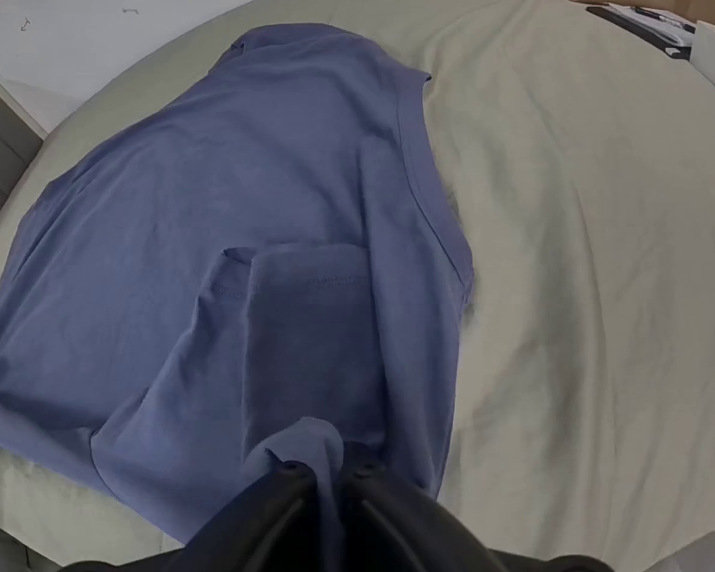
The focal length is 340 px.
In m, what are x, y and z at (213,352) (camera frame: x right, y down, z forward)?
(-0.078, 0.036, 0.175)

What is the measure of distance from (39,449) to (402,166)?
33.9 centimetres

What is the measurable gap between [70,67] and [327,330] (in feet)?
4.346

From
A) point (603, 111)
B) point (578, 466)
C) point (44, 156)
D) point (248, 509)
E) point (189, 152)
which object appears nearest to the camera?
point (248, 509)

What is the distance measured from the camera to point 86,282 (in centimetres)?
25.5

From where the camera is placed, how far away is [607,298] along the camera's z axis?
14.8 centimetres

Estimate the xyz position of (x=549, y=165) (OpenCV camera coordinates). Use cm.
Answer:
(12.6, -7.9, 19.5)

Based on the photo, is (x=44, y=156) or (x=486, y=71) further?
(x=44, y=156)

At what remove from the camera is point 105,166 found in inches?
13.89

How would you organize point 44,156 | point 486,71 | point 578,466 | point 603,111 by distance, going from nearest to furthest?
point 578,466, point 603,111, point 486,71, point 44,156

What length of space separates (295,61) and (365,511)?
1.300 ft

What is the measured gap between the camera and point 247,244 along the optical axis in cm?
20.8

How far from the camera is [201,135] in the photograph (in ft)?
0.988

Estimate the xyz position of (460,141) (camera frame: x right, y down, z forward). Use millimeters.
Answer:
(73, -101, 221)

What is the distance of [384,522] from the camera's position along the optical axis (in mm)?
64

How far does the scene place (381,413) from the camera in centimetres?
14.5

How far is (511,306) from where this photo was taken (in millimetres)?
160

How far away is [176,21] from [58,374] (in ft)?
3.470

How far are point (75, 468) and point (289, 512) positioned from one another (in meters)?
0.217

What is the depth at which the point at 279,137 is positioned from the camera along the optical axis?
0.260m

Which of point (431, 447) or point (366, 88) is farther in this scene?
point (366, 88)

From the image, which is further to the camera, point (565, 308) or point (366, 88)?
point (366, 88)

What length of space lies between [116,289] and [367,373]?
224 mm
